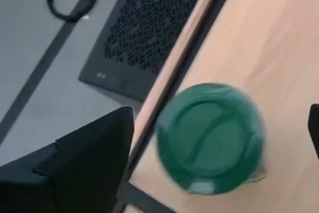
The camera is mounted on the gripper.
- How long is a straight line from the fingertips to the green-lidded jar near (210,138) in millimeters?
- ~10 mm
